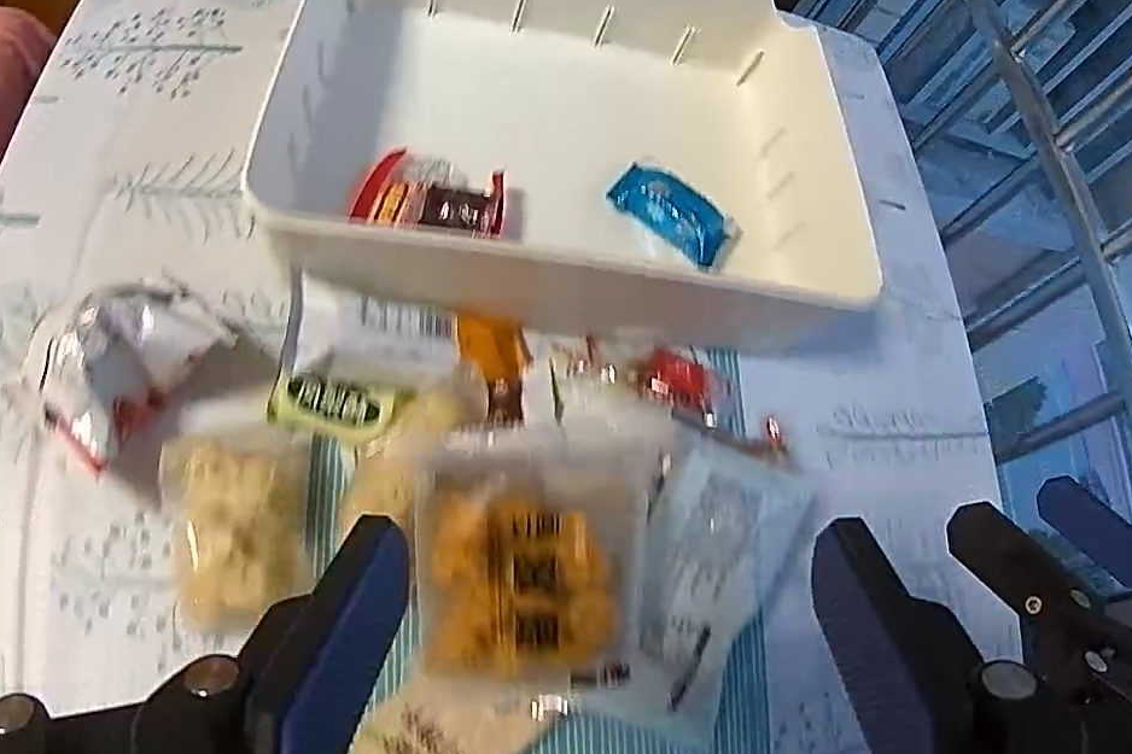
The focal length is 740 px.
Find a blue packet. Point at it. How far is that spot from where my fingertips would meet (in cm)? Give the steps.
Where the fingertips would meet: pixel (599, 536), depth ≈ 13.1 cm
Blue packet: pixel (667, 209), depth ≈ 42.3 cm
Forward = object depth - fingertip depth = 42.3 - 13.1 = 29.2 cm
Right of the fingertips ≈ 3.9 cm
Down from the fingertips ≈ -11.2 cm
Total distance = √(forward² + right² + down²) = √(29.2² + 3.9² + (-11.2)²) = 31.5 cm
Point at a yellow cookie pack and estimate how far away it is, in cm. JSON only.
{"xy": [514, 568], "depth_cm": 26.1}
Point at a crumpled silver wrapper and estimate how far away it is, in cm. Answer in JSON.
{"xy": [122, 356], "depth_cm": 27.1}
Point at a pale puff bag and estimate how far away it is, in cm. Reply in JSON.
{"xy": [239, 532], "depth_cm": 27.4}
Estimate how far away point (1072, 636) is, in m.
0.140
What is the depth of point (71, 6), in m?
1.046
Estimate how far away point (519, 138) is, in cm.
43.6
